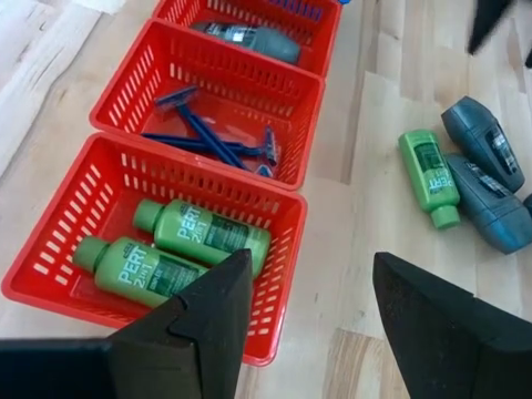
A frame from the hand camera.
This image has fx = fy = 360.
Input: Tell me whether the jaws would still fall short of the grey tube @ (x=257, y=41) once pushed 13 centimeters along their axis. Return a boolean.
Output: True
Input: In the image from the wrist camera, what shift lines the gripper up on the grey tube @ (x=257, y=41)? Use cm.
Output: Left: 3.2 centimeters, up: 8.2 centimeters
